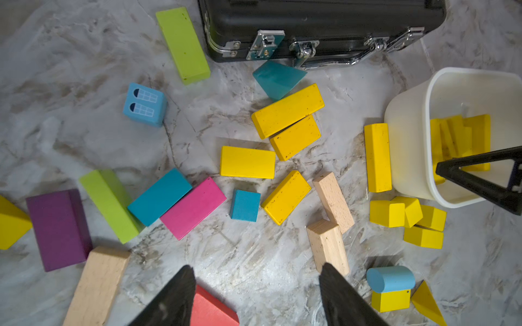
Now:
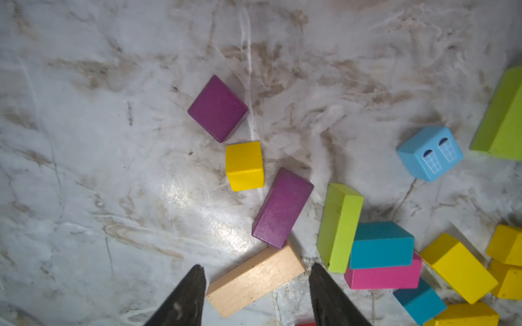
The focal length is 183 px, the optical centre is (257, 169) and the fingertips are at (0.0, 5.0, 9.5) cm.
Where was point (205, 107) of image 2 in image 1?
out of view
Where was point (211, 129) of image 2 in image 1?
out of view
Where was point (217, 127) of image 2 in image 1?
out of view
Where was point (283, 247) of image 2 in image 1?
[87, 256]
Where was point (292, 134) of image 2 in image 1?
[26, 164]
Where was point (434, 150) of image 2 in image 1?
[136, 102]
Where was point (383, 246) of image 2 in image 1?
[157, 191]
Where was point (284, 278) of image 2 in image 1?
[112, 279]
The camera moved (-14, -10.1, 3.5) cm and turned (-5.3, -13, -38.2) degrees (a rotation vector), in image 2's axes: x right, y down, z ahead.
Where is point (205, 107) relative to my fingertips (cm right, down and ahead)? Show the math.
Match in image 1: out of view, so can't triangulate
Depth by eye ≈ 11.9 cm
Right of the camera ≈ -3.4 cm
Down from the camera ≈ -3.8 cm
From the fingertips = (right, down, depth) - fingertips = (-3.4, -3.8, 11.9) - (0.0, 5.0, 9.5) = (-3.4, -8.8, 2.4) cm
Would closing now pinch that exact spot? no
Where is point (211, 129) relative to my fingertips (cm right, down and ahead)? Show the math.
Match in image 1: out of view, so can't triangulate
Depth by eye ≈ 12.1 cm
Right of the camera ≈ -3.0 cm
Down from the camera ≈ -2.5 cm
From the fingertips = (right, down, depth) - fingertips = (-3.0, -2.5, 12.1) - (0.0, 5.0, 9.5) = (-3.0, -7.5, 2.6) cm
Would closing now pinch that exact spot? no
